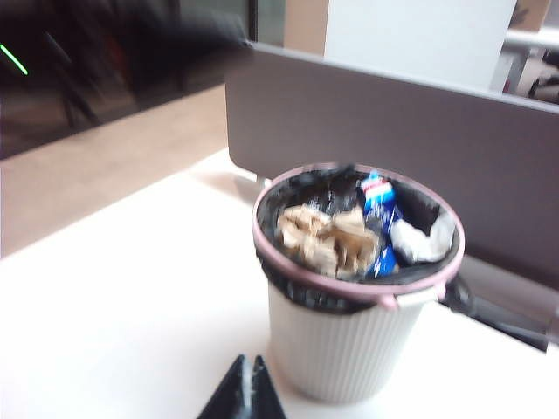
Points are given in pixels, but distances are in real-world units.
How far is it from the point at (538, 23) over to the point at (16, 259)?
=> about 3.77 m
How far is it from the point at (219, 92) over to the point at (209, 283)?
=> about 3.48 m
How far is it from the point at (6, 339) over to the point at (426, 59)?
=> about 2.14 m
